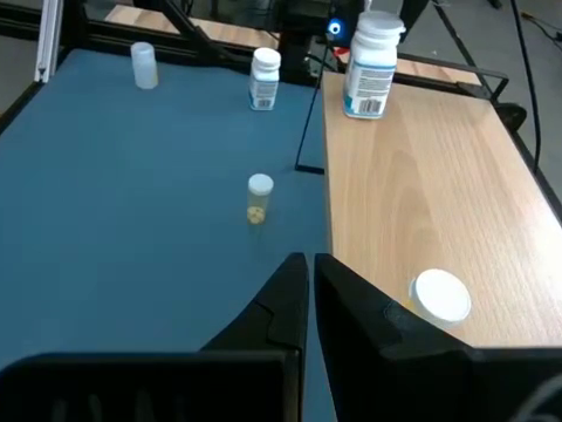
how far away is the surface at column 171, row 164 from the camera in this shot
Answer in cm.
48.4 centimetres
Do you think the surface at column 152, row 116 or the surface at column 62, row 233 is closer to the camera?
The surface at column 62, row 233
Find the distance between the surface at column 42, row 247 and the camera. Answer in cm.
37.9 centimetres
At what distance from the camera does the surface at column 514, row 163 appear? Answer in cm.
35.5 centimetres
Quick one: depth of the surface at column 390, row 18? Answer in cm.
31.7 centimetres
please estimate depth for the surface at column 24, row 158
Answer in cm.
45.0 centimetres
